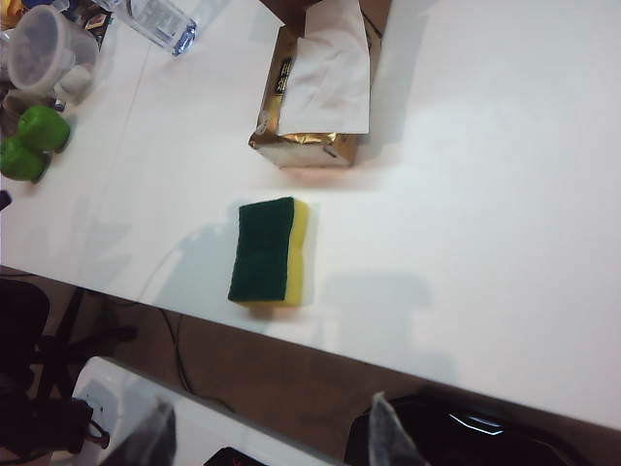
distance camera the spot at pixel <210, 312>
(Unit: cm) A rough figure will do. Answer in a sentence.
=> Relative to the camera, the spot at pixel <210, 312> sits at a depth of 49 cm.
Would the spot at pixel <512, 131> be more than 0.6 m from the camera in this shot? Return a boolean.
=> False
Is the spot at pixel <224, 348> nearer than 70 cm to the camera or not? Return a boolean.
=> False
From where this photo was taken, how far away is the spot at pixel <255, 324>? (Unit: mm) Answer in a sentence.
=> The range from the camera to the spot at pixel <255, 324> is 449 mm.
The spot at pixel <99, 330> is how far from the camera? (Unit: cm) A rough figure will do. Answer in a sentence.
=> The distance from the camera to the spot at pixel <99, 330> is 202 cm.
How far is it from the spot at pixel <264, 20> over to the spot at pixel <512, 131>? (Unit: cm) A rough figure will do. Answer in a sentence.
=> The distance from the spot at pixel <264, 20> to the spot at pixel <512, 131> is 37 cm.
